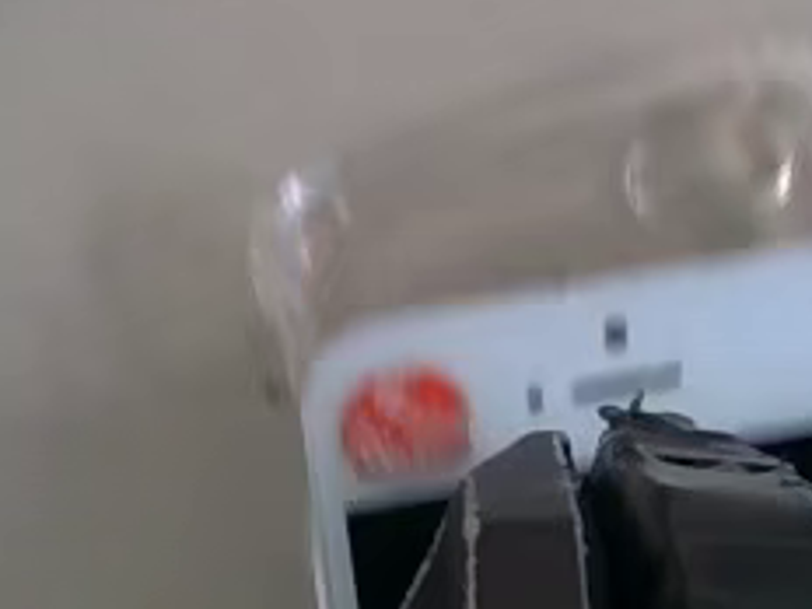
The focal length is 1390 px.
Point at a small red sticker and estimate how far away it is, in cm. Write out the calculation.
Pixel: (404, 428)
Opposite edges: (339, 430), (468, 411)
Span in the image = √((468 − 339)² + (430 − 411)²) = 130 px
Physical span ≈ 1.1 cm
Depth = focal length × physical span ÷ span in the image = 1390 × 1.1 ÷ 130 = 11.8 cm
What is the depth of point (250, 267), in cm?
13.5
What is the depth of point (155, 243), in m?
0.137
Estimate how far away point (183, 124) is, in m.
0.141
